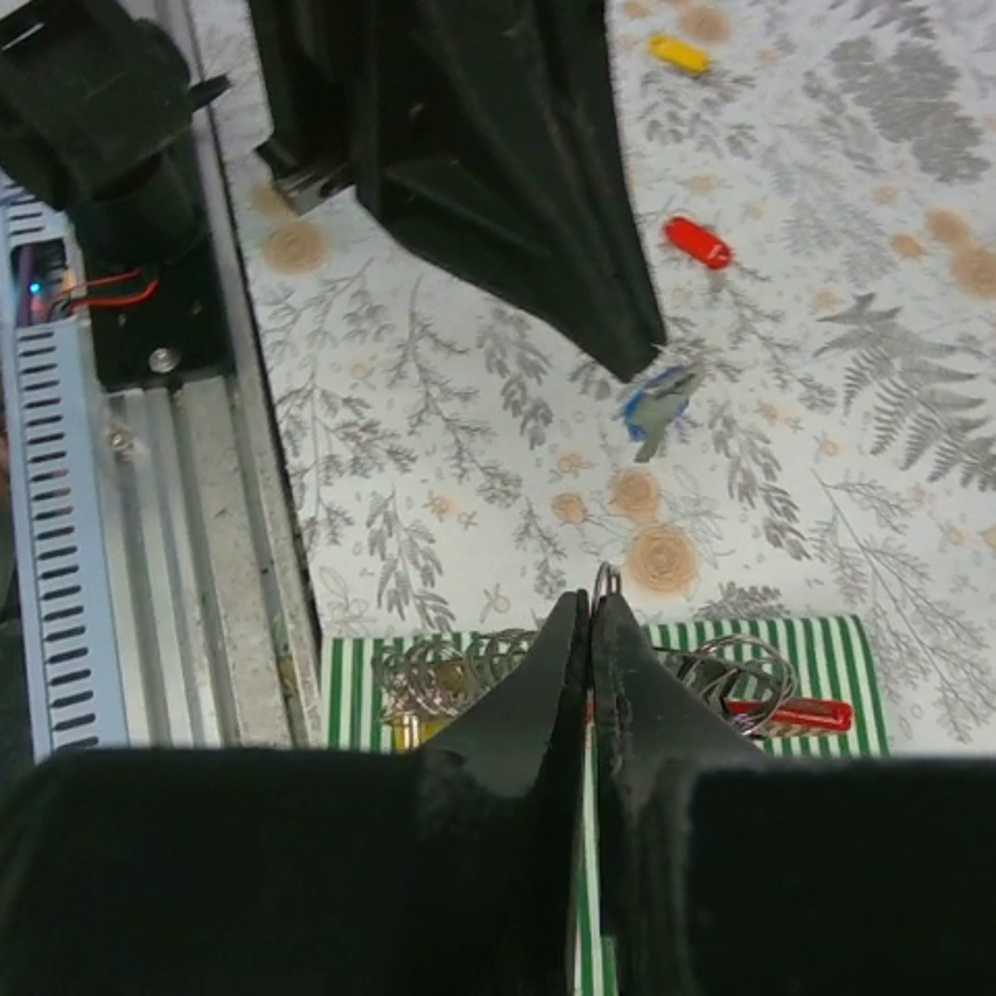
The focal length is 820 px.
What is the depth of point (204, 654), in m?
0.40
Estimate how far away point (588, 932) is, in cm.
8.8
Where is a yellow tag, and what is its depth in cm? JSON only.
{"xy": [679, 52], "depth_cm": 58.6}
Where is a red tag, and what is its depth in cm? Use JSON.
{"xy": [700, 239], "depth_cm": 52.2}
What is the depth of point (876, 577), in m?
0.46
